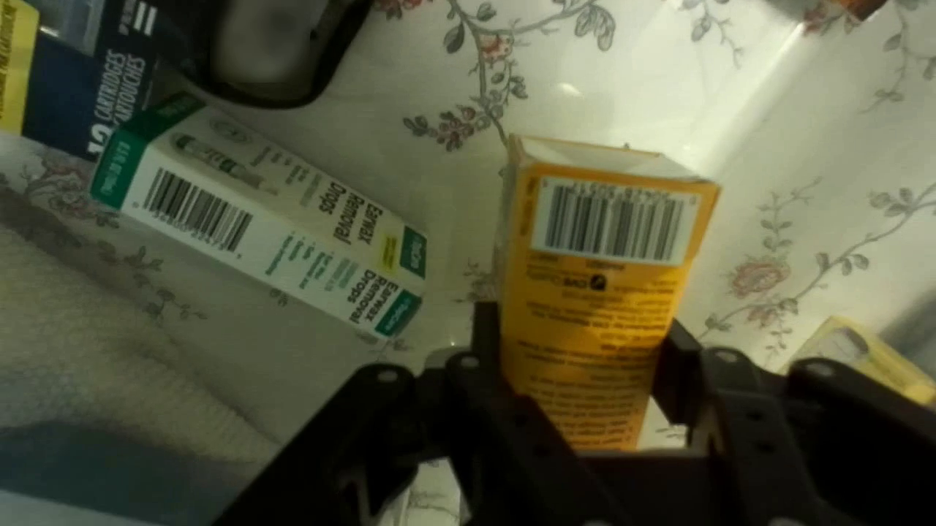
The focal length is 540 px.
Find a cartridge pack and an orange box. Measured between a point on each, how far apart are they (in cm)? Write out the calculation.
Cartridge pack: pixel (80, 80), depth ≈ 17.0 cm
Orange box: pixel (602, 292), depth ≈ 13.4 cm
Offset across the image ≈ 17.0 cm
Depth offset = 17.0 − 13.4 = 3.6 cm
Total distance = √(offset across the image² + depth offset²) = √(17.0² + 3.6²) = 17.4 cm
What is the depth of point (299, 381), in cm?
25.0
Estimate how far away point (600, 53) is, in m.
0.19
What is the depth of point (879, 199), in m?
0.22
